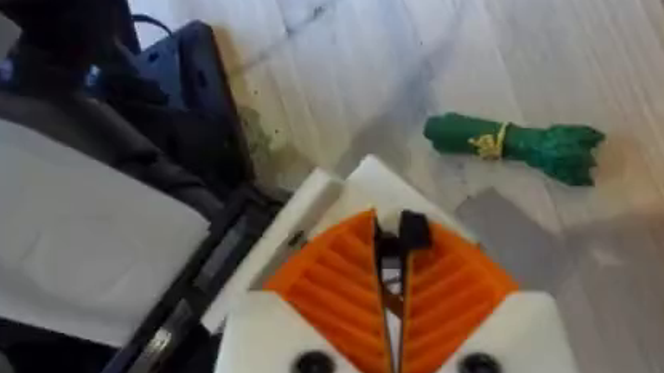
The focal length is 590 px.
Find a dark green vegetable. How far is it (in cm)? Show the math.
Pixel: (516, 144)
Endpoints: (426, 138), (595, 157)
Apparent size = √((595 - 426)² + (157 - 138)²) = 170 px
Actual size ≈ 10.1 cm
Depth = focal length × actual size / apparent size = 590 × 10.1 / 170 = 35.1 cm
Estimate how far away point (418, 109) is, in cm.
39.7
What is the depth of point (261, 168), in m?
0.44
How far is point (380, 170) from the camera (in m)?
0.21
